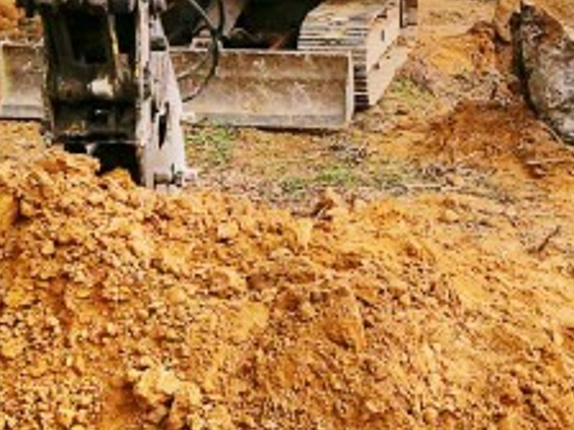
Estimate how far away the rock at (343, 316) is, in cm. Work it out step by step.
Endpoints: (337, 288), (354, 353)
True span ≈ 15.0 cm
Apparent span = √((354 - 337)² + (353 - 288)²) = 67 px
Focal length ≈ 1130 px
Depth = focal length × true span / apparent span = 1130 × 15.0 / 67 = 253.0 cm
